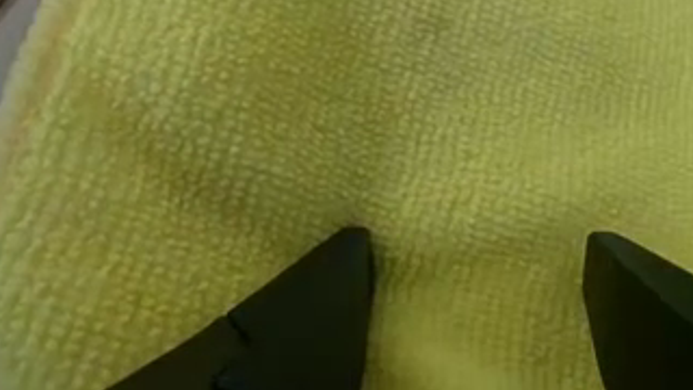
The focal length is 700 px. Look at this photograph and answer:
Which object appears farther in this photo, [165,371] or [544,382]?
[544,382]

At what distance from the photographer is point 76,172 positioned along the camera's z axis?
96 millimetres

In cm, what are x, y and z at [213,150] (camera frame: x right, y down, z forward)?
(-1.8, -0.6, 10.1)

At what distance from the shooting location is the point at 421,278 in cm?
10.4

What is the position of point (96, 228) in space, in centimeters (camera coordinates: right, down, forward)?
(-3.2, 0.4, 9.6)

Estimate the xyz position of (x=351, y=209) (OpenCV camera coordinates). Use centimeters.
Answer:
(0.1, 0.2, 10.4)

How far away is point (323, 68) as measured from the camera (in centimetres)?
10.8

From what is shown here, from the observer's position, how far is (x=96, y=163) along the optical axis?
3.83 inches

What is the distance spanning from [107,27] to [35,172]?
0.073 ft

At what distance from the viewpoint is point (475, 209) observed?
10.5cm

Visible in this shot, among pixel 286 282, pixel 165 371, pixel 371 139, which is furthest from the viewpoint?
pixel 371 139

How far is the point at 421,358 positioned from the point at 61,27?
0.225 ft

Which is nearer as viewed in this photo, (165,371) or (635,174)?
(165,371)

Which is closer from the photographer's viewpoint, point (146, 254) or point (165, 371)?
point (165, 371)

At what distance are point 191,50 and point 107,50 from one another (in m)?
0.011

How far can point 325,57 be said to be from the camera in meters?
0.108

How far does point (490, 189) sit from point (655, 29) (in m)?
0.047

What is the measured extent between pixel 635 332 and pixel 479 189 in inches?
1.26

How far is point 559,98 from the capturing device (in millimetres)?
114

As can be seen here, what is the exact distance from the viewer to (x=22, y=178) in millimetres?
95

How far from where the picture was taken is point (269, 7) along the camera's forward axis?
0.106 metres

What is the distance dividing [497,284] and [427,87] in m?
0.033

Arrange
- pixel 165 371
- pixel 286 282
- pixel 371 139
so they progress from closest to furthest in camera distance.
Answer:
pixel 165 371 → pixel 286 282 → pixel 371 139
